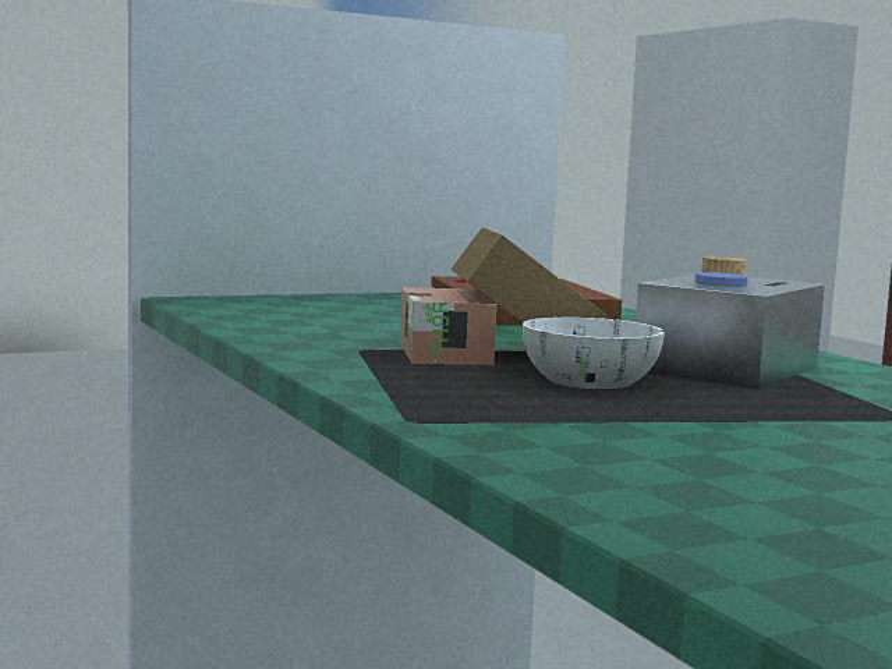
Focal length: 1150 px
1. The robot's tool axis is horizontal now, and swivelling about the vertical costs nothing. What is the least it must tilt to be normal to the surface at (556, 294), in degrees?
0 degrees
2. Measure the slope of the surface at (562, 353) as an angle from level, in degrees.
76 degrees
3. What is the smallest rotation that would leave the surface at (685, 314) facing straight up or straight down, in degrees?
90 degrees
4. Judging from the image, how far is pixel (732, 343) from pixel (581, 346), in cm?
14 cm
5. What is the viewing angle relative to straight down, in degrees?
81 degrees
